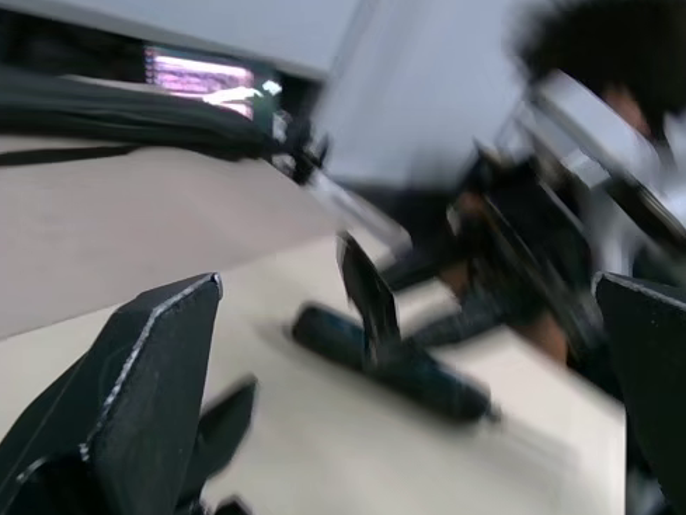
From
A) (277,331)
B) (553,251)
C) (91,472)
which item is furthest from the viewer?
(277,331)

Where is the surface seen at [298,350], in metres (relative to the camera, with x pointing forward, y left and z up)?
(0.424, 0.033, -0.070)

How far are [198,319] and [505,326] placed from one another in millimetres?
176

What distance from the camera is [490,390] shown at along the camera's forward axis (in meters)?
0.489

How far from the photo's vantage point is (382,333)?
0.234 metres

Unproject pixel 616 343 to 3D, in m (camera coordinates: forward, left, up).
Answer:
(0.094, -0.048, -0.015)

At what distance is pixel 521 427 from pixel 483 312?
268mm

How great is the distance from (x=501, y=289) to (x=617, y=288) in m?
0.160

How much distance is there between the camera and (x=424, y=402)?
1.414 ft

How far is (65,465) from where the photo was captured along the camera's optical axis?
58 mm

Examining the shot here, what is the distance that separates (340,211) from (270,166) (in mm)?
118

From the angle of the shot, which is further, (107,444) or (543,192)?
(543,192)

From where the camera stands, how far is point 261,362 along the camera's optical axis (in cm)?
39.4

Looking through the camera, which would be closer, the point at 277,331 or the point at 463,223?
the point at 463,223

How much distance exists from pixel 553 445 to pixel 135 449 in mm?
460

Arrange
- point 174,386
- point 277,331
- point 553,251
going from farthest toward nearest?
1. point 277,331
2. point 553,251
3. point 174,386

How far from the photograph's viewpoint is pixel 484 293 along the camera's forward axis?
250 millimetres

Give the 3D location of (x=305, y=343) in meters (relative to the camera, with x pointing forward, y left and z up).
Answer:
(0.434, 0.029, -0.066)

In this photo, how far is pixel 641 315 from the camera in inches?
3.36

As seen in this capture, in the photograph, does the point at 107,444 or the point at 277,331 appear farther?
the point at 277,331

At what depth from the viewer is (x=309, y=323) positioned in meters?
0.438

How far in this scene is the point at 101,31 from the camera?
2.940ft

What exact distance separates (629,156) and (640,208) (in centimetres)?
2.5
